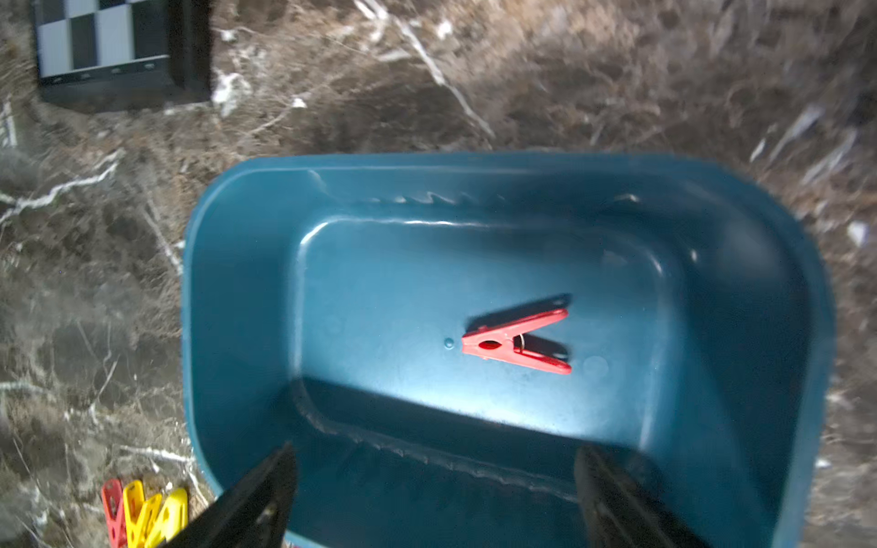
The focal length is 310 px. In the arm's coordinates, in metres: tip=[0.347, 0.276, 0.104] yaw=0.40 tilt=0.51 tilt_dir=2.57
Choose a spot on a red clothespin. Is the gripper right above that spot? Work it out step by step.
Red clothespin: at (485, 343)
Where the gripper would land: (480, 368)
Gap right in the image ≈ 0.003 m
Gap up in the image ≈ 0.016 m
Image right, in the arm's axes = (cos(yaw), sin(yaw)) = (cos(0.40), sin(0.40)) = (0.921, 0.389)
Image up, in the arm's axes = (-sin(yaw), cos(yaw)) = (-0.389, 0.921)
Move = gap right × image right + gap up × image up = 0.003 × (0.921, 0.389) + 0.016 × (-0.389, 0.921) = (-0.003, 0.016) m
Goal = tip + move = (0.347, 0.276) + (-0.003, 0.016) = (0.344, 0.292) m
Distance to move = √((-0.003)² + 0.016²) = 0.016 m
Lined up (within 0.02 m)? 0.016 < 0.02, so yes
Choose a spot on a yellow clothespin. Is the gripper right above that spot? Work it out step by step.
Yellow clothespin: at (171, 520)
Where the gripper would land: (480, 368)
Gap right in the image ≈ -0.251 m
Gap up in the image ≈ -0.140 m
Image right, in the arm's axes = (cos(yaw), sin(yaw)) = (cos(0.40), sin(0.40)) = (0.921, 0.389)
Image up, in the arm's axes = (-sin(yaw), cos(yaw)) = (-0.389, 0.921)
Move = gap right × image right + gap up × image up = -0.251 × (0.921, 0.389) + (-0.140) × (-0.389, 0.921) = (-0.177, -0.227) m
Goal = tip + move = (0.347, 0.276) + (-0.177, -0.227) = (0.170, 0.049) m
Distance to move = √((-0.177)² + (-0.227)²) = 0.288 m
Lined up (within 0.02 m)? 0.288 ≥ 0.02, so no
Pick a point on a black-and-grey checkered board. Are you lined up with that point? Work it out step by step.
Black-and-grey checkered board: at (89, 33)
Where the gripper would land: (480, 368)
Gap right in the image ≈ -0.261 m
Gap up in the image ≈ 0.202 m
Image right, in the arm's axes = (cos(yaw), sin(yaw)) = (cos(0.40), sin(0.40)) = (0.921, 0.389)
Image up, in the arm's axes = (-sin(yaw), cos(yaw)) = (-0.389, 0.921)
Move = gap right × image right + gap up × image up = -0.261 × (0.921, 0.389) + 0.202 × (-0.389, 0.921) = (-0.319, 0.085) m
Goal = tip + move = (0.347, 0.276) + (-0.319, 0.085) = (0.028, 0.361) m
Distance to move = √((-0.319)² + 0.085²) = 0.330 m
Lined up (within 0.02 m)? 0.330 ≥ 0.02, so no
